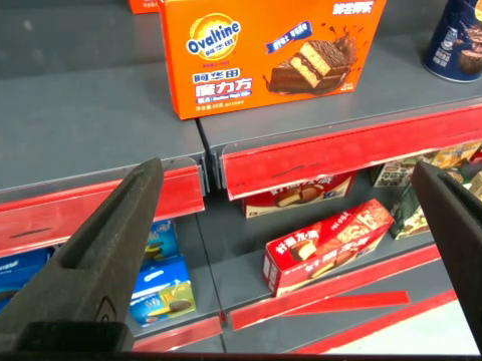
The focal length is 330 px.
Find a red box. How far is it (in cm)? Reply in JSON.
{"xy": [318, 249], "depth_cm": 53.6}
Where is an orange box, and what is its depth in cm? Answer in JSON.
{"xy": [260, 53], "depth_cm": 25.2}
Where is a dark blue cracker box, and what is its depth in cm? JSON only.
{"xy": [162, 296], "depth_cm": 48.2}
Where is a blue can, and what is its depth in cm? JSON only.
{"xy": [476, 23], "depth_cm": 29.7}
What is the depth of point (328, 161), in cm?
28.8
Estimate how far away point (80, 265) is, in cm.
7.6
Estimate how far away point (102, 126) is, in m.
0.269
